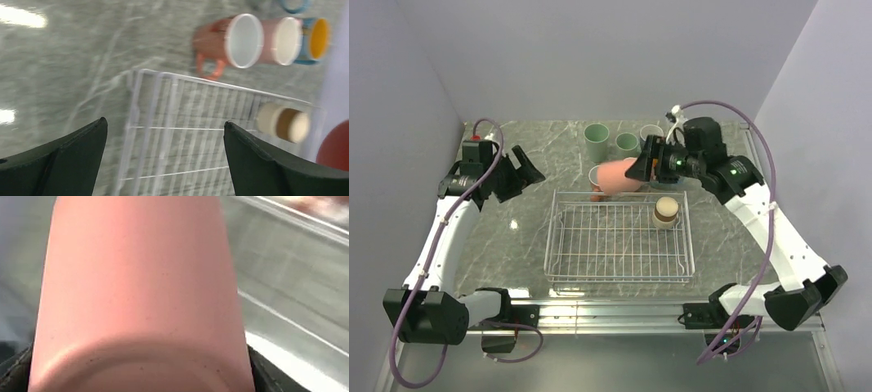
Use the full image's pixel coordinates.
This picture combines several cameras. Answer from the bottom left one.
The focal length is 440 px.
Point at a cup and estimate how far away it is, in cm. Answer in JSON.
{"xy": [137, 318], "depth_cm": 10.7}
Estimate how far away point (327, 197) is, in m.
0.430
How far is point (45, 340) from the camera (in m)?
0.116
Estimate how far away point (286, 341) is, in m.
0.451
